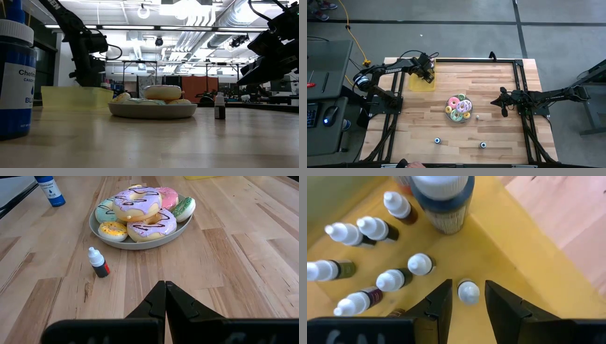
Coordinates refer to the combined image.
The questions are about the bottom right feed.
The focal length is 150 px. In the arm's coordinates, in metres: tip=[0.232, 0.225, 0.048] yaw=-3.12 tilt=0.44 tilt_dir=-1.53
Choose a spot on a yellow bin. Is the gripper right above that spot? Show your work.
Yellow bin: pixel (526, 264)
Where the gripper would land: (468, 284)
Error right in the image ≈ 0.059 m
Error up in the image ≈ 0.020 m
Image right, in the arm's axes = (cos(yaw), sin(yaw)) = (cos(-3.12), sin(-3.12)) = (-1.000, -0.022)
Image up, in the arm's axes = (-sin(yaw), cos(yaw)) = (0.022, -1.000)
Move = error right × image right + error up × image up = 0.059 × (-1.000, -0.022) + 0.020 × (0.022, -1.000) = (-0.059, -0.021) m
Goal = tip + move = (0.232, 0.225) + (-0.059, -0.021) = (0.173, 0.204) m
Distance to move = √((-0.059)² + (-0.021)²) = 0.063 m
Lined up (within 0.02 m)? 0.063 ≥ 0.02, so no
